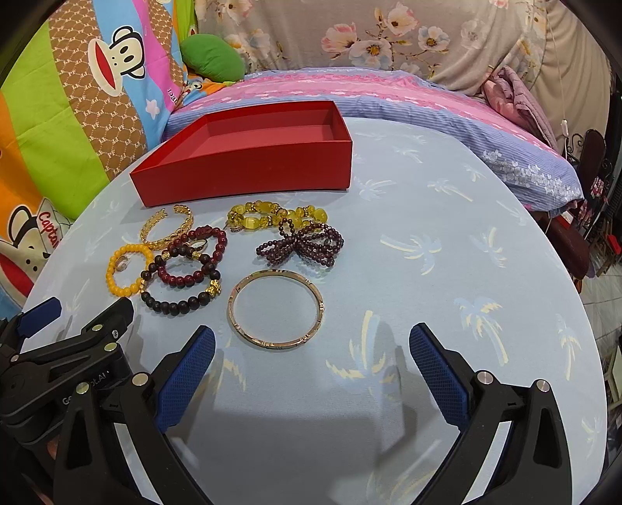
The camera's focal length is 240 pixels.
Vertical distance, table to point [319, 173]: 2 cm.
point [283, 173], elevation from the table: 2 cm.
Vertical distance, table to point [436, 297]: 0 cm.
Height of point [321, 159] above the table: 4 cm.
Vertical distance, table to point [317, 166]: 3 cm.
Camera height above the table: 13 cm.
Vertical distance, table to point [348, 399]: 0 cm.
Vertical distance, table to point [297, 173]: 2 cm.
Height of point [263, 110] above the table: 4 cm.
